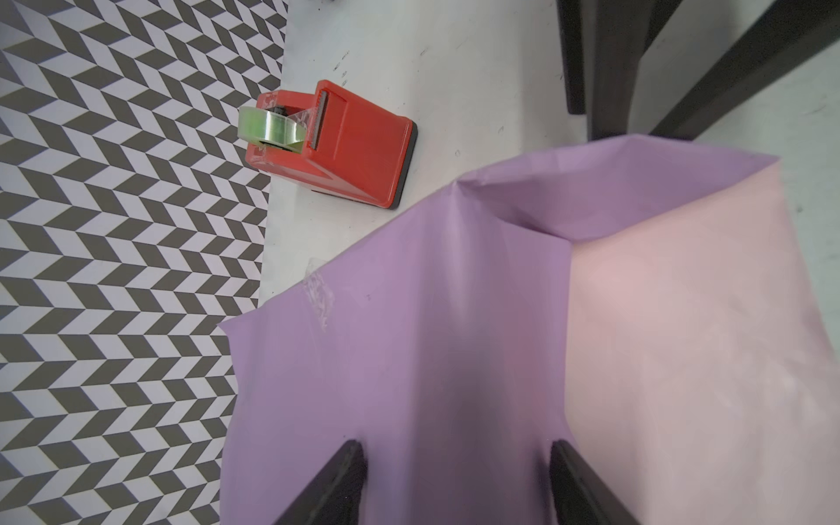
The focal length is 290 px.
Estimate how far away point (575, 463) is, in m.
0.078
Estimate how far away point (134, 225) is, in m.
0.358
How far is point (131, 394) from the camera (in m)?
0.347
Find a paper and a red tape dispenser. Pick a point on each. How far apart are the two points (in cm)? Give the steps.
Paper: pixel (409, 341), depth ≈ 8.7 cm
Red tape dispenser: pixel (345, 141), depth ≈ 19.2 cm
Offset in the image plane ≈ 11.4 cm
Depth offset = 19.2 − 8.7 = 10.5 cm
Total distance = √(offset in the image plane² + depth offset²) = √(11.4² + 10.5²) = 15.5 cm
